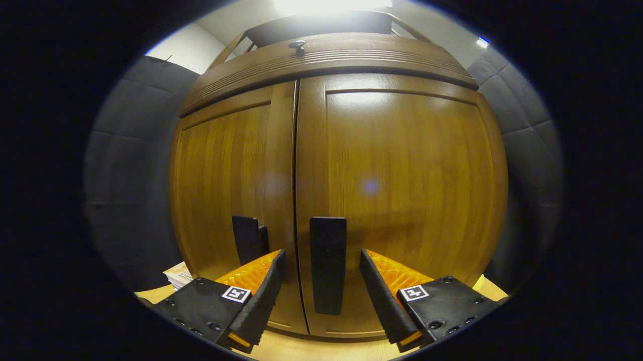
* **the spot at pixel x=350, y=243 camera distance:** 147 mm
* **the shoe cabinet at x=392, y=165 camera distance:** 142 mm
* **the spot at pixel x=336, y=123 camera distance:** 151 mm
* **the spot at pixel x=219, y=197 camera distance:** 175 mm
